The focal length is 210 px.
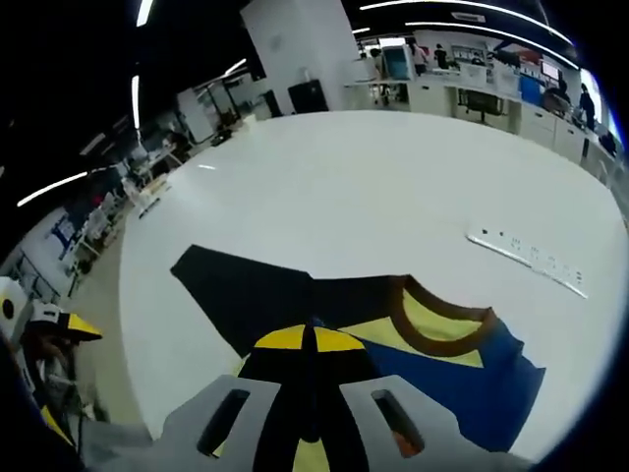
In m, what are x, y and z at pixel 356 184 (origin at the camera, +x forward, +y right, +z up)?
(0.407, 0.093, 0.106)

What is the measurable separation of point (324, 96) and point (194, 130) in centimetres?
416.1

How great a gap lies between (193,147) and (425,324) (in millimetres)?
5850

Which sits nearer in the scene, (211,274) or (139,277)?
(211,274)

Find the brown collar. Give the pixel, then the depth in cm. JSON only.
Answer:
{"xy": [432, 305], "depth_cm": 19.8}

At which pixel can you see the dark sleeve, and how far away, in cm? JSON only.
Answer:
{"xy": [246, 290], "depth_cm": 30.1}

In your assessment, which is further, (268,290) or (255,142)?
(255,142)

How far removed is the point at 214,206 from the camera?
538 millimetres

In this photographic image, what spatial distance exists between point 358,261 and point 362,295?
0.185ft

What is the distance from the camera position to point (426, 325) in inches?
7.30

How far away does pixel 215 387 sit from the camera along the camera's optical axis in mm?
50

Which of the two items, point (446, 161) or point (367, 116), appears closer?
point (446, 161)

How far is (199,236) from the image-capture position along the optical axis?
458 mm

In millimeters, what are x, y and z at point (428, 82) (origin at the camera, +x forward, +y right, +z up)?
(1296, 1101, 1438)

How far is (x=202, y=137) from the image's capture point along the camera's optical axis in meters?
4.67

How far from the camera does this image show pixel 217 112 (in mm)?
4567

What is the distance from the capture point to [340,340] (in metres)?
0.09

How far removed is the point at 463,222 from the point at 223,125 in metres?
6.12

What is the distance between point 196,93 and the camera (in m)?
3.95

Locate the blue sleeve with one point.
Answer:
(482, 383)

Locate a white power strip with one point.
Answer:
[526,261]
